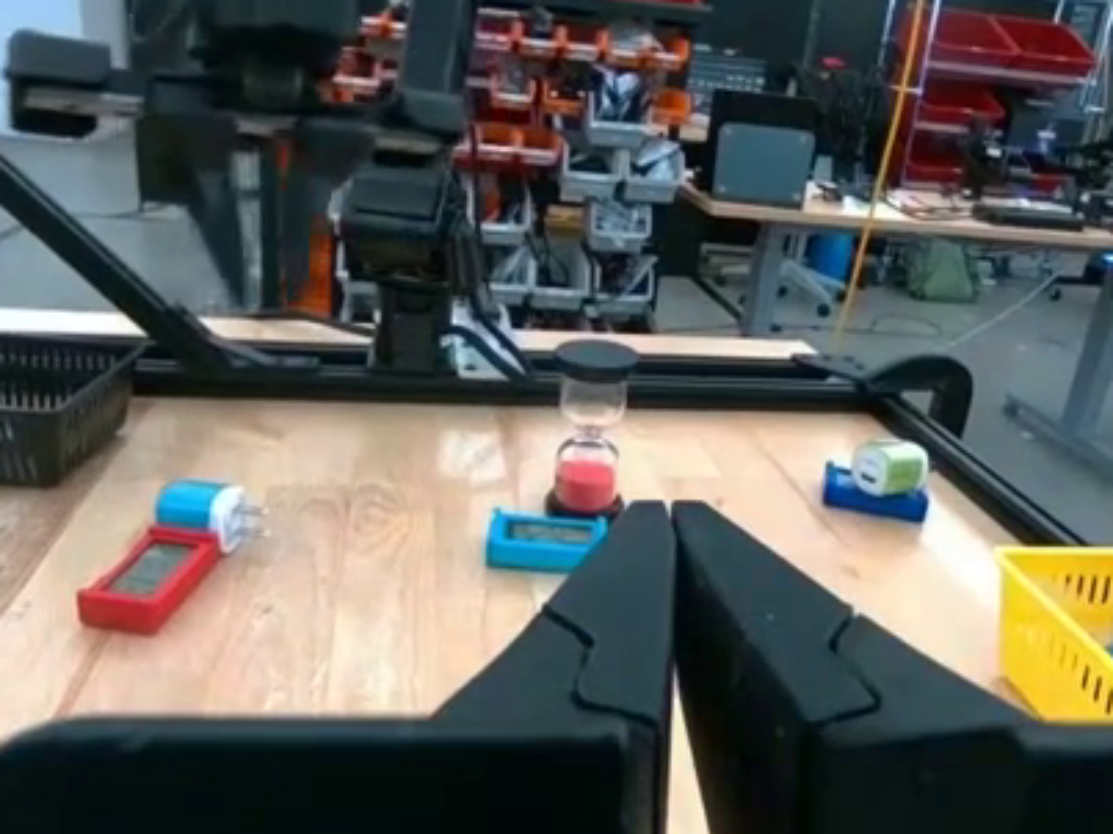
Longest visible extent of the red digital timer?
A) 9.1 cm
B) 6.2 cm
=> B) 6.2 cm
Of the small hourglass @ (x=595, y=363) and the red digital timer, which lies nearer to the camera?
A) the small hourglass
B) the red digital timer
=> B) the red digital timer
